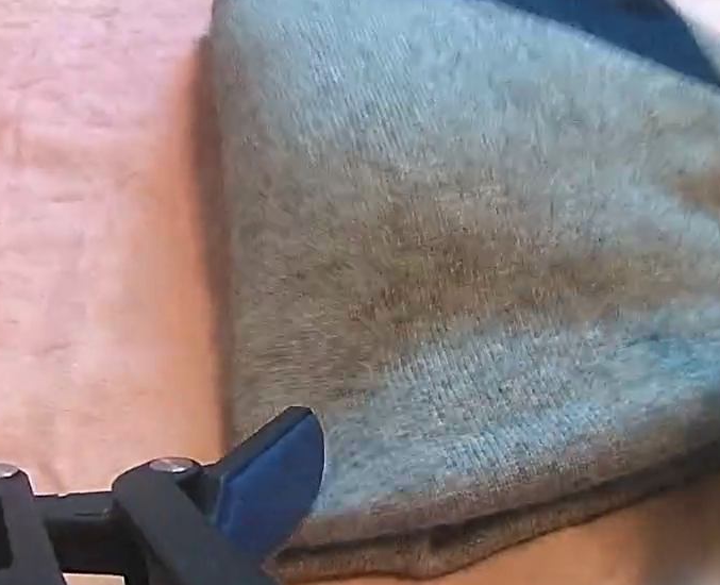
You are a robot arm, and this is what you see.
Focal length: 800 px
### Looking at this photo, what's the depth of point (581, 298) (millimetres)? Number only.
193

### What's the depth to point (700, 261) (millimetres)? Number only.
201

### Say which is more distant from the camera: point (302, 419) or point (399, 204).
point (399, 204)

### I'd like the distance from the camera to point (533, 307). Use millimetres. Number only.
192

